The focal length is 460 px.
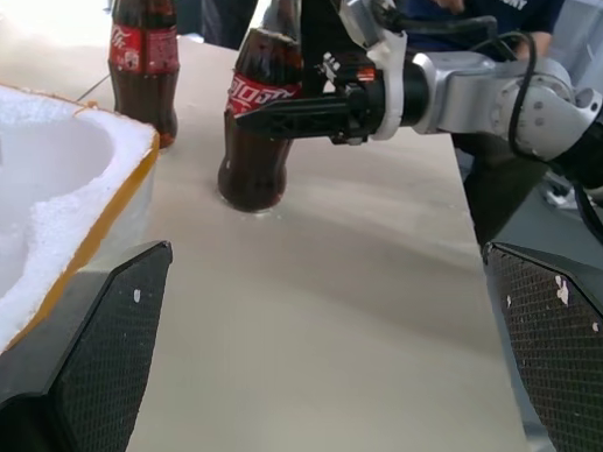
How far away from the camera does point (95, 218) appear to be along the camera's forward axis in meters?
0.19

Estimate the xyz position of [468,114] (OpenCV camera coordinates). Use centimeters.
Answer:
(12.4, -8.3, 34.5)

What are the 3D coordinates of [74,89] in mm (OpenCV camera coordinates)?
(-232, -140, 460)

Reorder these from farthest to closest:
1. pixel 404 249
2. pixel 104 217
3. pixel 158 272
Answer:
pixel 404 249 → pixel 104 217 → pixel 158 272

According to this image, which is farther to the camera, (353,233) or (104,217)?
(353,233)

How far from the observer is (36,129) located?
0.24m

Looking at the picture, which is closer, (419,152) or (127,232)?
(127,232)

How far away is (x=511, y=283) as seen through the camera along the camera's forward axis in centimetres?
9.4

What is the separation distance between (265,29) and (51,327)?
0.29 metres

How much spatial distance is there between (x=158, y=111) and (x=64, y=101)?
139mm

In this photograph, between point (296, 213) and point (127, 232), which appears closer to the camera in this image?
point (127, 232)

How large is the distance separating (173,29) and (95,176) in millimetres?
190

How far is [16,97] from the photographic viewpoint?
0.809 ft

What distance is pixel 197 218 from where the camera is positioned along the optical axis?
357mm

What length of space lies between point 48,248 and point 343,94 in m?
0.22

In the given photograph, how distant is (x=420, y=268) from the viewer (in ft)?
1.20

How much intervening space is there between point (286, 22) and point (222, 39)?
52.8cm

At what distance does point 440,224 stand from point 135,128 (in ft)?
0.92

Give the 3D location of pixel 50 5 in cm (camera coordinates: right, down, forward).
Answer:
(-34.1, -30.2, 60.9)

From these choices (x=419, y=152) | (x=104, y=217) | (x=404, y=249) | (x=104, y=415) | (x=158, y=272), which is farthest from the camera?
(x=419, y=152)

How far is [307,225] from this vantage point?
37.6cm

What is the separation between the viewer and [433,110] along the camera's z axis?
1.125ft

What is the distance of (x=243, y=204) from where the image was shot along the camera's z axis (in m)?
0.37
